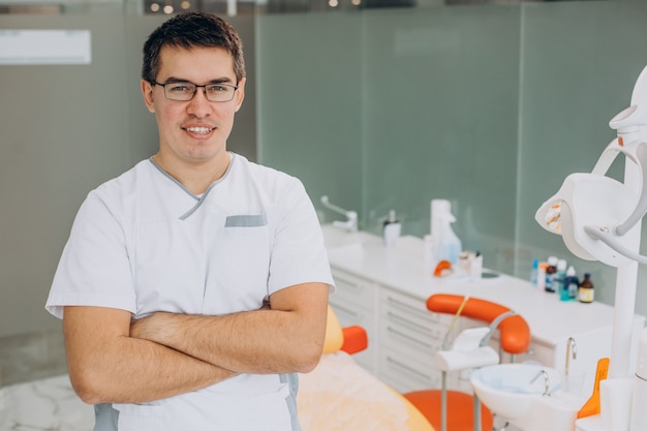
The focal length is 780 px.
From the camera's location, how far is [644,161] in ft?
5.52

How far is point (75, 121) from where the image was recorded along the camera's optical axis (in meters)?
3.49

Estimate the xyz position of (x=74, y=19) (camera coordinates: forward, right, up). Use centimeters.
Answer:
(338, -107, 85)

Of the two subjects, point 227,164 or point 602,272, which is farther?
point 602,272

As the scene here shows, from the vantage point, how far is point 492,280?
3.23 meters

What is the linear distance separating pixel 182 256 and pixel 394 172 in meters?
2.51

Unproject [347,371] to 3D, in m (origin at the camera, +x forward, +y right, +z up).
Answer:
(2.68, 0.08, -0.53)

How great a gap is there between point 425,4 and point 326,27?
2.26 feet

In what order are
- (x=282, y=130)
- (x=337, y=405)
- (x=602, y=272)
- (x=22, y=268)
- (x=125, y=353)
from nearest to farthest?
(x=125, y=353)
(x=337, y=405)
(x=602, y=272)
(x=22, y=268)
(x=282, y=130)

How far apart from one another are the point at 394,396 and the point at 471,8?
172cm

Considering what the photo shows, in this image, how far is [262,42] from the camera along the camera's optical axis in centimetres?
409

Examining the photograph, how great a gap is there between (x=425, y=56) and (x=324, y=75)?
713mm

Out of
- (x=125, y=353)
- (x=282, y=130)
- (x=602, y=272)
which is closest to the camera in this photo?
(x=125, y=353)

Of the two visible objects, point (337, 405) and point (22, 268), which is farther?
point (22, 268)

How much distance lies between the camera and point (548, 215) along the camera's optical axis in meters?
1.88

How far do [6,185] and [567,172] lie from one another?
235cm

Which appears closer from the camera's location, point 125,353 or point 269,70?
point 125,353

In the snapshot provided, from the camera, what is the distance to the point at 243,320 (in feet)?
4.94

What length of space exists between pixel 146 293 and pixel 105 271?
90 mm

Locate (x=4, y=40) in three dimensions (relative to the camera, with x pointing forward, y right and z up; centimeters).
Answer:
(326, -132, 73)

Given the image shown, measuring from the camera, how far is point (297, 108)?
13.6 feet

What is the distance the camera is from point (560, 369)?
2553 millimetres

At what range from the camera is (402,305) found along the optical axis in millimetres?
3195
